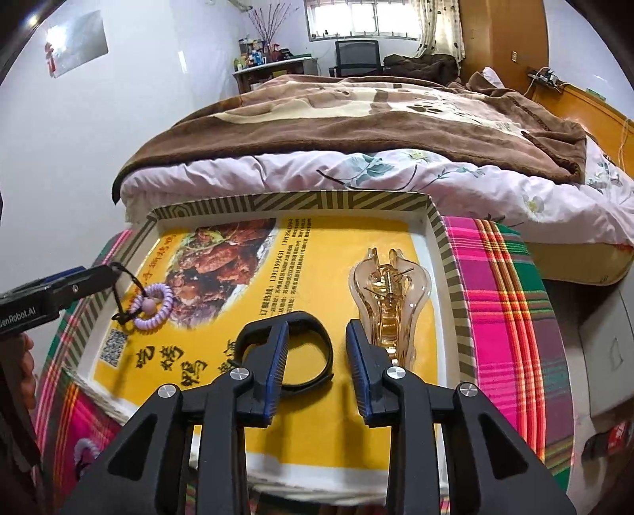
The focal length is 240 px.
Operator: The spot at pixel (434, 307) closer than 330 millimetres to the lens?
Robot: Yes
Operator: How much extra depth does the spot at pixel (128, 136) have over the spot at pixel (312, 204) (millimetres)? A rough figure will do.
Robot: About 759 millimetres
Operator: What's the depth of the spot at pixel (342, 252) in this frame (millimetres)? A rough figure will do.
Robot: About 212 millimetres
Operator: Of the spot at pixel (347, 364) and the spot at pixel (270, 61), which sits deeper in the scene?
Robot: The spot at pixel (270, 61)
